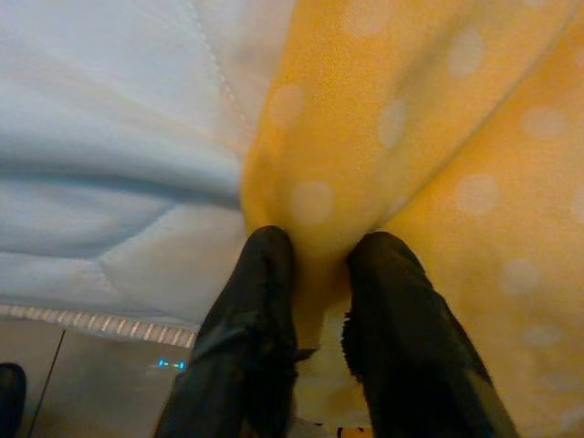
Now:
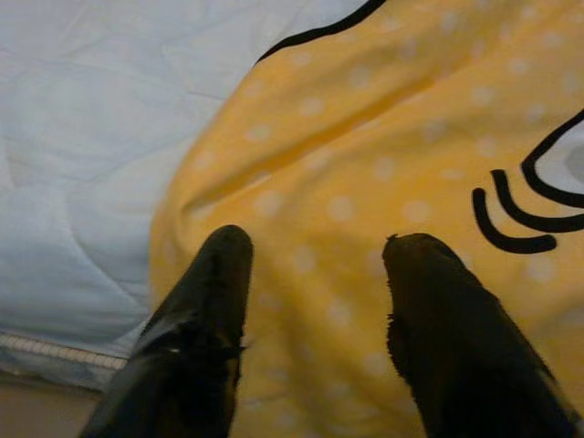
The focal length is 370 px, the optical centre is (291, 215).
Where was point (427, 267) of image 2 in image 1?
on the gripper
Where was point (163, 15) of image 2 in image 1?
out of view
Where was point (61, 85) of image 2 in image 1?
out of view
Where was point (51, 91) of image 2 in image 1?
out of view
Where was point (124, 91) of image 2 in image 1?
out of view
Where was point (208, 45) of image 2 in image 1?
out of view
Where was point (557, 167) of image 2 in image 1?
out of view
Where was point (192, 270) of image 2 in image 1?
on the gripper
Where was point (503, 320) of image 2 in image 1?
on the gripper
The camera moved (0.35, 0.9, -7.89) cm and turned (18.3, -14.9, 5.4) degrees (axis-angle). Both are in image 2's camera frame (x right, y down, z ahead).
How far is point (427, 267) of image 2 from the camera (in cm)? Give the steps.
Match in image 1: it moves with the camera, so can't triangulate
Depth by eye ≈ 8.1 cm
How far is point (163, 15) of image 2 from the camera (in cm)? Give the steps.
Match in image 1: out of view, so can't triangulate
Depth by eye ≈ 26.8 cm
